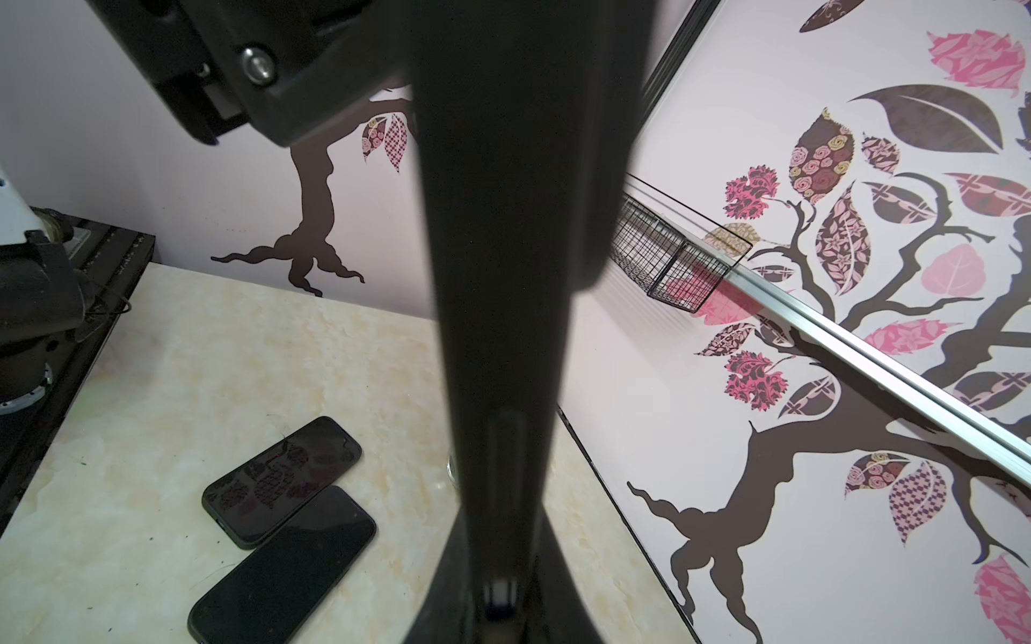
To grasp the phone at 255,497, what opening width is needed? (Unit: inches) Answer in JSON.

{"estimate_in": 2.8}

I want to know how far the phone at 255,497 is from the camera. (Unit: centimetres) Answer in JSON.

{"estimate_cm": 35.8}

